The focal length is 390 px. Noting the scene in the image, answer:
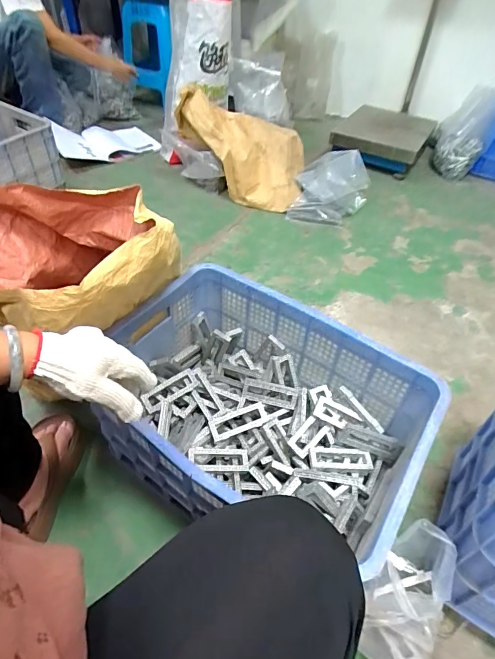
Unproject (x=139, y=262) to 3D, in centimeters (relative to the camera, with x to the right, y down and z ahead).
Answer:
(-15.1, -9.4, 54.4)

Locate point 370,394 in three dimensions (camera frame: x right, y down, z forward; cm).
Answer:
(23.2, 12.3, 73.6)

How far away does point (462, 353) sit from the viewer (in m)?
1.06

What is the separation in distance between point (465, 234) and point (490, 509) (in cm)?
119.5

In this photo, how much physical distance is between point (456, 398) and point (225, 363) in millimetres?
574

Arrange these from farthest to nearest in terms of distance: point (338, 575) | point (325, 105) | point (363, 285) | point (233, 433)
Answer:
1. point (325, 105)
2. point (363, 285)
3. point (233, 433)
4. point (338, 575)

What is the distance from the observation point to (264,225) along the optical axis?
1.41 m

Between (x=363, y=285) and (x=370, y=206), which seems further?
(x=370, y=206)

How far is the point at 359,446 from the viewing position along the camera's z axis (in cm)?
73.3

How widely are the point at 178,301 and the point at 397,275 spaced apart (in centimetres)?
81.1

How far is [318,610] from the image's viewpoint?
27.1cm

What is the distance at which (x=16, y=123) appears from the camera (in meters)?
1.31

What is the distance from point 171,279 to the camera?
74.7 centimetres

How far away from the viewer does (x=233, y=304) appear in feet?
2.72

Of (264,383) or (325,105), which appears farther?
(325,105)

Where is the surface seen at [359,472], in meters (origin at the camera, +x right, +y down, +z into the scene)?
(0.204, 0.261, 0.712)

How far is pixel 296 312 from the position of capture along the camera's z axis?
73.7 cm

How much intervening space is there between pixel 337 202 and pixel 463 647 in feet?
4.40

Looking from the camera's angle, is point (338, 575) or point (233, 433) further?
point (233, 433)

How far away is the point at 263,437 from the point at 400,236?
3.359ft

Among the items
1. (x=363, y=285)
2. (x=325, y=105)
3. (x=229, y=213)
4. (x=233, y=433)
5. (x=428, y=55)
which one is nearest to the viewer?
(x=233, y=433)

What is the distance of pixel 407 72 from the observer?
89.38 inches

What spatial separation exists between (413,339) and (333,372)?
0.43m
